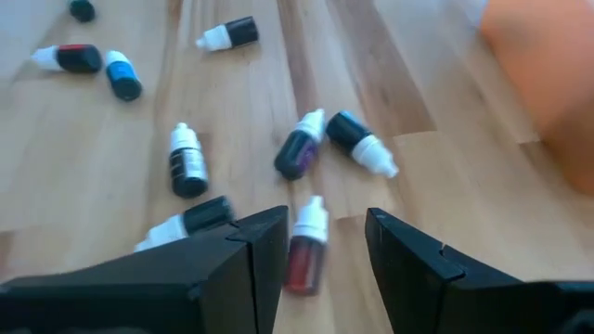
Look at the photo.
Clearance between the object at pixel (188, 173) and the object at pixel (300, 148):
1.5 in
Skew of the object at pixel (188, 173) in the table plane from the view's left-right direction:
75 degrees
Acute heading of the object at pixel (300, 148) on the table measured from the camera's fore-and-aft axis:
33 degrees
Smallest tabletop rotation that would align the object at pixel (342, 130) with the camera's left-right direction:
52 degrees
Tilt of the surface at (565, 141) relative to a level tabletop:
86 degrees
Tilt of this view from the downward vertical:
33 degrees
